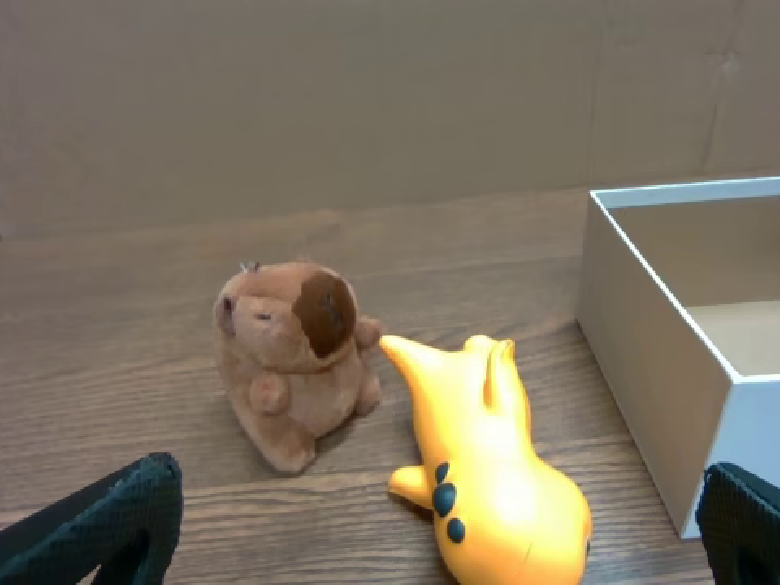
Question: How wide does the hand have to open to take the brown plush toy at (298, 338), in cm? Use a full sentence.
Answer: From the image, the width of the brown plush toy at (298, 338) is estimated at 8.4 cm.

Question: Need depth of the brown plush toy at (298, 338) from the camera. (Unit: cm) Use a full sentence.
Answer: Along the camera's viewing axis, the brown plush toy at (298, 338) is 25.9 cm out.

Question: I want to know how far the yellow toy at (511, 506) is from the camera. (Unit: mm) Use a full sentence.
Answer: The yellow toy at (511, 506) has a depth from the camera of 200 mm.

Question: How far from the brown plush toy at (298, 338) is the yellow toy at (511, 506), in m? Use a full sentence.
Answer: The actual distance between the yellow toy at (511, 506) and the brown plush toy at (298, 338) is close to 0.128 m.

